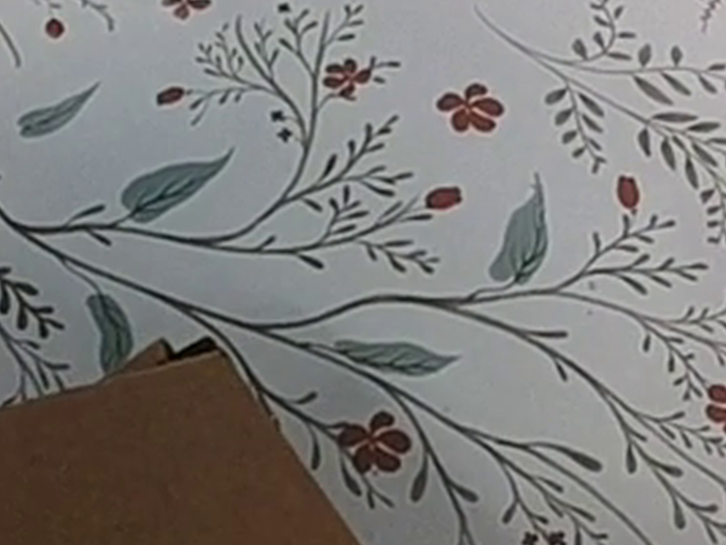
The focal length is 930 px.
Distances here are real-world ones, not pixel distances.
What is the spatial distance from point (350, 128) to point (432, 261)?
4.5 centimetres

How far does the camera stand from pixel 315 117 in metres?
0.25

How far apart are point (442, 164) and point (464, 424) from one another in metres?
0.07

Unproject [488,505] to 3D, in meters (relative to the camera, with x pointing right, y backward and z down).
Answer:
(0.029, -0.206, 0.053)

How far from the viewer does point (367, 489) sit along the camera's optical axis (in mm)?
209

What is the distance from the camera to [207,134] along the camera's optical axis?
0.25 metres

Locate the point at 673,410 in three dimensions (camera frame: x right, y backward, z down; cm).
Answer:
(7.5, -21.4, 3.2)

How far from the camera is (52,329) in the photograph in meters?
0.23

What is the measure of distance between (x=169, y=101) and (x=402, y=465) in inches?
4.77

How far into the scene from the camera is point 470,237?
9.23 inches

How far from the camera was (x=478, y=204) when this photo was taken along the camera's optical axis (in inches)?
9.37

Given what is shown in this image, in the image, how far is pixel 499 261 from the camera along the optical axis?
0.23 metres

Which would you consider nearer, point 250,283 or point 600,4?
point 250,283

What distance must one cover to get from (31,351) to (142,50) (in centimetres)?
9.7

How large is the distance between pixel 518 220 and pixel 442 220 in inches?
0.77

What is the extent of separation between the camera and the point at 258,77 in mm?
257

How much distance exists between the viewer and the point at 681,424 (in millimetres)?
212

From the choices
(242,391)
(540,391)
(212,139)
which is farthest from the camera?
(212,139)

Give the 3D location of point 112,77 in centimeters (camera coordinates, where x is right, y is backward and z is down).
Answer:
(-7.2, -26.0, -5.8)

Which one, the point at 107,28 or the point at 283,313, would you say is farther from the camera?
the point at 107,28

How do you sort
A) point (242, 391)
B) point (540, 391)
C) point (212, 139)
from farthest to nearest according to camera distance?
point (212, 139) → point (540, 391) → point (242, 391)

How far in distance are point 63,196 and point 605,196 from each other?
14.6 cm
